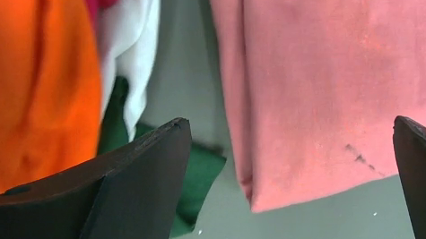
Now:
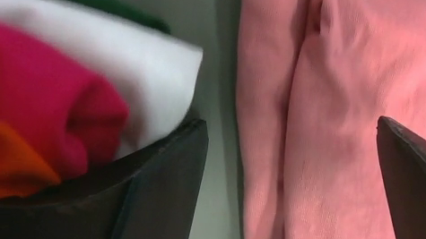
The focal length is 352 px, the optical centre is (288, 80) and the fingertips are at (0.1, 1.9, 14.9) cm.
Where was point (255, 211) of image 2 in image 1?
[227, 71]
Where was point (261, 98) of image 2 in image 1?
out of view
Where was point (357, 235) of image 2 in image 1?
[305, 82]
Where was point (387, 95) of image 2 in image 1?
out of view
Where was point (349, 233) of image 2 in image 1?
[298, 79]
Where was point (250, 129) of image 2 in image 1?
out of view
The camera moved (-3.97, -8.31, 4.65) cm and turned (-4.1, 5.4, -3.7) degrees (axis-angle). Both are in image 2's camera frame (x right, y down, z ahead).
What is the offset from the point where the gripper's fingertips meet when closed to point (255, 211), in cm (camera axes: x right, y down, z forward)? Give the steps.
In image 1: (227, 71)
Lens distortion: small
Corrected for the turn = (227, 71) rotated by (4.1, -5.4, 3.7) degrees = (193, 40)
Shift in y = 40 − 211 = -171 px
Pixels from centre = 40 − 80 = -40 px
Depth = (focal length × move down − pixels from centre × move ahead) ÷ shift = (352 × (-8.31) − (-40) × 4.65) ÷ (-171) = (-2925.12 − (-186)) ÷ (-171) = -2739.12 ÷ (-171) = 16.0 cm
Right of the camera = (x − centre x) × depth ÷ focal length = (255 − 288) × 16.0 ÷ 352 = -1.5 cm
Down from the camera = (y − centre y) × depth ÷ focal length = (211 − 80) × 16.0 ÷ 352 = 6.0 cm
Offset = (right, down, depth) − fingertips = (-1.5, 6.0, 16.0) − (0.1, 1.9, 14.9) = (-1.6, 4.1, 1.1) cm
Is that point where the fingertips would close? no
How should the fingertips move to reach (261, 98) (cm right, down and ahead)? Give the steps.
In image 1: out of view, so can't triangulate
Depth ≈ 14.1 cm
Right of the camera = (x − centre x) × depth ÷ focal length = (261 − 288) × 14.1 ÷ 352 = -1.1 cm
Down from the camera = (y − centre y) × depth ÷ focal length = (98 − 80) × 14.1 ÷ 352 = 0.7 cm
Offset = (right, down, depth) − fingertips = (-1.1, 0.7, 14.1) − (0.1, 1.9, 14.9) = (-1.2, -1.2, -0.8) cm
Is that point where the fingertips would close? maybe
